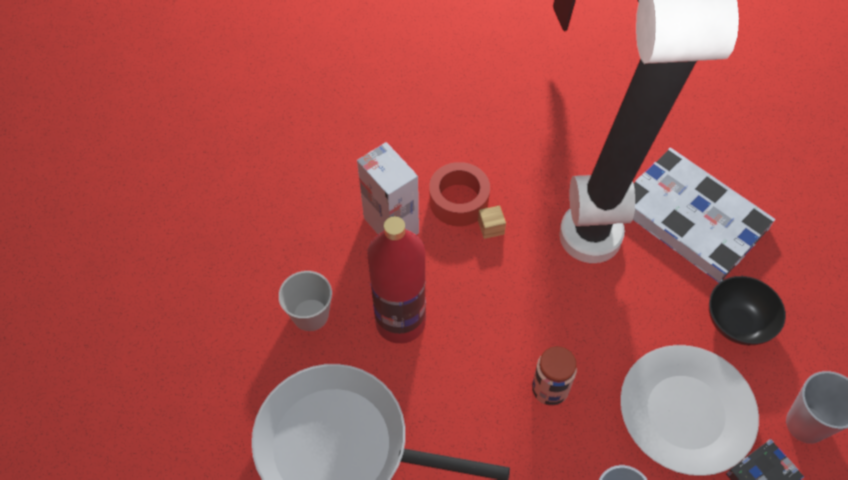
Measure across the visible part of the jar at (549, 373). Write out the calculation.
Physical size ≈ 5.8 cm
Opposite edges: (536, 369), (572, 381)
Apparent size = √((572 - 536)² + (381 - 369)²) = 38 px
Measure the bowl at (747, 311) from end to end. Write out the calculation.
Physical size ≈ 12.3 cm
Opposite edges: (709, 311), (785, 311)
Apparent size = 785 - 709 = 76 px
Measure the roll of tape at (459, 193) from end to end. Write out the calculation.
Physical size ≈ 12.1 cm
Opposite edges: (459, 162), (459, 225)
Apparent size = 225 - 162 = 63 px
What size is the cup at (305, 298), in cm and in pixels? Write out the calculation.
Physical size ≈ 10.0 cm
Opposite edges: (305, 271), (305, 330)
Apparent size = 330 - 271 = 59 px
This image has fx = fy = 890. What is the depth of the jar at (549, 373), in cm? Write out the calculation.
Distance from the camera = focal length · physical size / apparent size = 890 · 5.8 / 38 = 135.8 cm
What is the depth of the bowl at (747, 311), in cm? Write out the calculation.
Distance from the camera = focal length · physical size / apparent size = 890 · 12.3 / 76 = 144.0 cm
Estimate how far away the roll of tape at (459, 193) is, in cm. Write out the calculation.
Distance from the camera = focal length · physical size / apparent size = 890 · 12.1 / 63 = 170.9 cm
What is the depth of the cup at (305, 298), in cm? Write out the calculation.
Distance from the camera = focal length · physical size / apparent size = 890 · 10.0 / 59 = 150.8 cm
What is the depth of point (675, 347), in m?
1.49
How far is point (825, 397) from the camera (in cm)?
141.2
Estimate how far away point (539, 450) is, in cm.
141.8
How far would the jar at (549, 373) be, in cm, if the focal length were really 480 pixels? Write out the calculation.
Distance from the camera = focal length · physical size / apparent size = 480 · 5.8 / 38 = 73.3 cm
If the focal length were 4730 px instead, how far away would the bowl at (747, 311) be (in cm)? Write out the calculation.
Distance from the camera = focal length · physical size / apparent size = 4730 · 12.3 / 76 = 765.5 cm
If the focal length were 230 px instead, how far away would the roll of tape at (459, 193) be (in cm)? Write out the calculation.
Distance from the camera = focal length · physical size / apparent size = 230 · 12.1 / 63 = 44.2 cm
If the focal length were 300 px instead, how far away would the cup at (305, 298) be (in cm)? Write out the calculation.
Distance from the camera = focal length · physical size / apparent size = 300 · 10.0 / 59 = 50.8 cm
